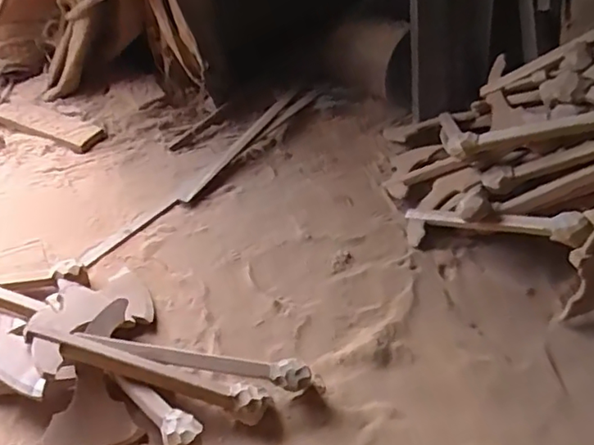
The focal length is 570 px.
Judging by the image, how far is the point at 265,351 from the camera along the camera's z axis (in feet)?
3.394

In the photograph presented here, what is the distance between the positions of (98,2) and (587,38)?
1120 millimetres

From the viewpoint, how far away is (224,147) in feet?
4.743

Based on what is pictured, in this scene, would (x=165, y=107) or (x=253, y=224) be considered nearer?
(x=253, y=224)

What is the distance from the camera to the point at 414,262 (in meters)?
1.193

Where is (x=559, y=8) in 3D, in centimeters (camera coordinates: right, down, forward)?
(61.6, -50.7, 139.8)

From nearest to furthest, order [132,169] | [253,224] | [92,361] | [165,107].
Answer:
[92,361], [253,224], [132,169], [165,107]

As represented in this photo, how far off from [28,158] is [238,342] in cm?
74.4

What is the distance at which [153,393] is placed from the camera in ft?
2.839

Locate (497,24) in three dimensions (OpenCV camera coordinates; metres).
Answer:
(0.507, -0.504, 1.493)

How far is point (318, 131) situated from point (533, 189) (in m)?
0.632

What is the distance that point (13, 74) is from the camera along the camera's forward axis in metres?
1.628

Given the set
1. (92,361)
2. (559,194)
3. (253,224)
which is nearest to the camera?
(92,361)

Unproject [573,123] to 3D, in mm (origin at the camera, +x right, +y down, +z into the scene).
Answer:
(493, -177, 1066)

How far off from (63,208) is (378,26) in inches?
36.74

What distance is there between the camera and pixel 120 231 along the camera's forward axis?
1.182m

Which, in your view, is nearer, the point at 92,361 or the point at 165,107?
the point at 92,361

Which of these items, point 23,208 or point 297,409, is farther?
point 23,208

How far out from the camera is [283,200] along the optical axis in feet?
4.309

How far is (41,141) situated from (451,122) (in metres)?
1.048

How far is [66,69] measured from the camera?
152.0cm

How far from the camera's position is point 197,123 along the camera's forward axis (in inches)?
59.78

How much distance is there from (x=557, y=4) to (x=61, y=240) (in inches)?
49.65
